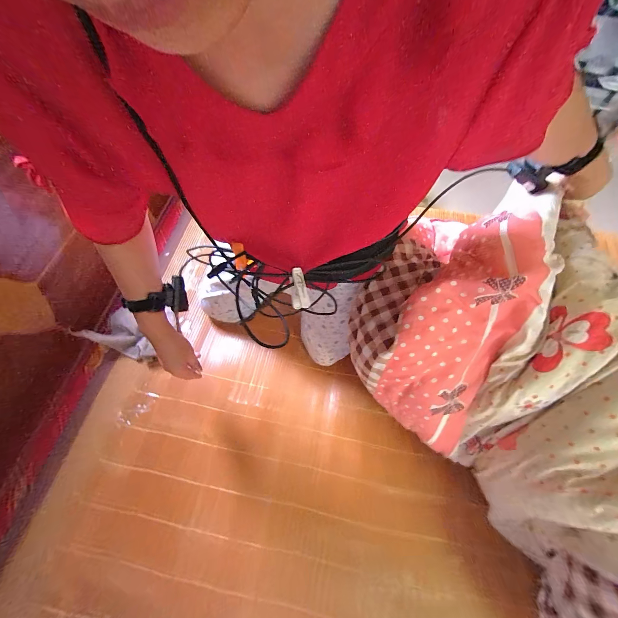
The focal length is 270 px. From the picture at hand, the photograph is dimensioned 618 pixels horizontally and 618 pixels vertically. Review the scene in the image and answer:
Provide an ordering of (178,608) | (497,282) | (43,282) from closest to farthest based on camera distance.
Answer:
(497,282) → (178,608) → (43,282)

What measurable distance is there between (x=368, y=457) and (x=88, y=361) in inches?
30.52

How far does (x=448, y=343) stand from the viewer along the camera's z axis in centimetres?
43.1

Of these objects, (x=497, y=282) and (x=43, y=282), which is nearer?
(x=497, y=282)

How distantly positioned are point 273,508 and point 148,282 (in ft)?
1.86

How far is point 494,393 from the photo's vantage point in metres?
0.44

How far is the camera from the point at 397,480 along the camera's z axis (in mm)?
639

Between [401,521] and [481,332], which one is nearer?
[481,332]

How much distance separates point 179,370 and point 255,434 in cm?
27.7

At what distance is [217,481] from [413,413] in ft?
1.52

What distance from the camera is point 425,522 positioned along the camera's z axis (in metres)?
0.59

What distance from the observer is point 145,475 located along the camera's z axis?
2.061ft

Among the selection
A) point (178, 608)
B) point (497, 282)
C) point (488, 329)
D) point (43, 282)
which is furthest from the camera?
point (43, 282)

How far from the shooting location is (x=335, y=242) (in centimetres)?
35.0

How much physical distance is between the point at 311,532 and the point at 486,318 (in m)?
0.59

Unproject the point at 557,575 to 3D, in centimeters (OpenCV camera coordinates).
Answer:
(44.4, 47.6, 48.6)

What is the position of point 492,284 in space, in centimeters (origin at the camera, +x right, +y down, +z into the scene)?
(25.9, -3.5, 38.3)

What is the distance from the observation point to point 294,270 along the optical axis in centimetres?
37.5

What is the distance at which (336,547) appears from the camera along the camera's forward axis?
597 mm

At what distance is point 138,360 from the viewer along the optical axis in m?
0.72

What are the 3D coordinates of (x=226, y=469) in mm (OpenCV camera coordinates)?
(-193, 376, 637)

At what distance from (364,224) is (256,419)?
57.5 centimetres

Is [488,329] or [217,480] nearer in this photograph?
[488,329]
